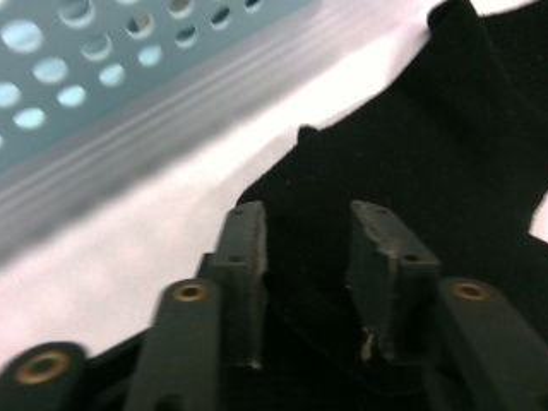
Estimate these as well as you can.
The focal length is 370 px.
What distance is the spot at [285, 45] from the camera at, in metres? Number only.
0.162
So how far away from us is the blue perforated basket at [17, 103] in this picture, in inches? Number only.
4.5
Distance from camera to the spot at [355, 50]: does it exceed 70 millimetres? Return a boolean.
True
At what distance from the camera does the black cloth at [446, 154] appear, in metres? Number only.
0.149
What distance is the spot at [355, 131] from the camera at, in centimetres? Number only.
14.8
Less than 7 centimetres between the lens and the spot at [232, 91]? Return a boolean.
False
